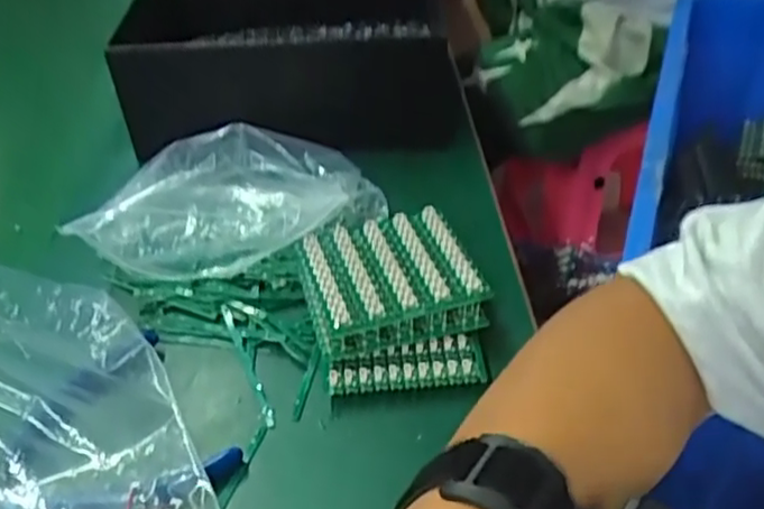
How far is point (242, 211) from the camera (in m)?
0.42
